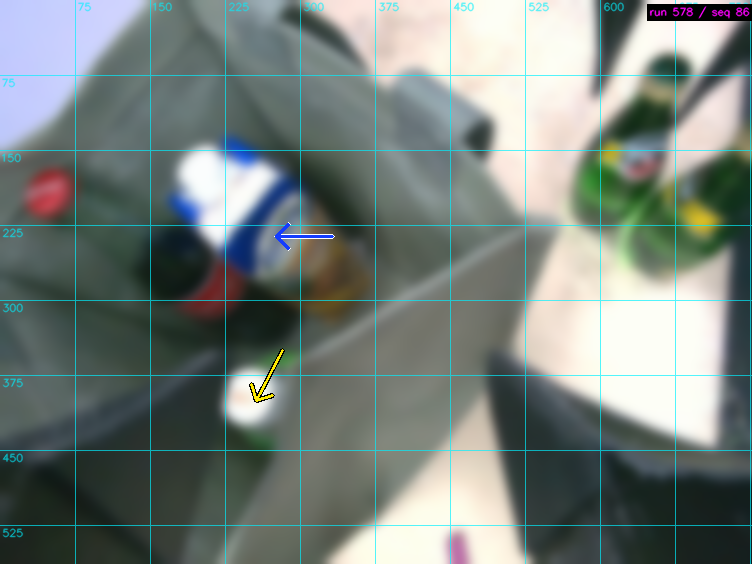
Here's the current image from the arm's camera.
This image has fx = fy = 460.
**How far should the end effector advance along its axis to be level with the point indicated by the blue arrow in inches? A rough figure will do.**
6 in

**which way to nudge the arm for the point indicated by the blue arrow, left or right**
left

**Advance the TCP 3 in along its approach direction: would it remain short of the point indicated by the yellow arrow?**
nope

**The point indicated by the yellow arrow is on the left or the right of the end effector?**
left

